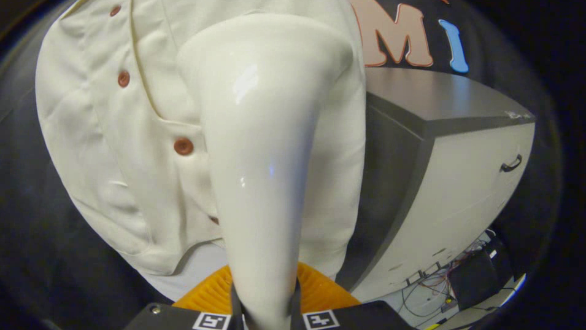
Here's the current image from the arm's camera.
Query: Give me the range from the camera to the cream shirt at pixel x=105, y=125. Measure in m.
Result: 0.116 meters.
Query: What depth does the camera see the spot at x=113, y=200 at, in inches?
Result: 5.9 inches.
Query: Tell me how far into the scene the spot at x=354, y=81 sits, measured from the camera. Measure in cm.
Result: 13.0 centimeters.
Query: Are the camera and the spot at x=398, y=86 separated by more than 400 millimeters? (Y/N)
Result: N.
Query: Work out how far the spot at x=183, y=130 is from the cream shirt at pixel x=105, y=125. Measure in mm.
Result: 85 millimeters.
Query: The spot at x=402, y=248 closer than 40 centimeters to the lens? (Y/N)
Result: Y.
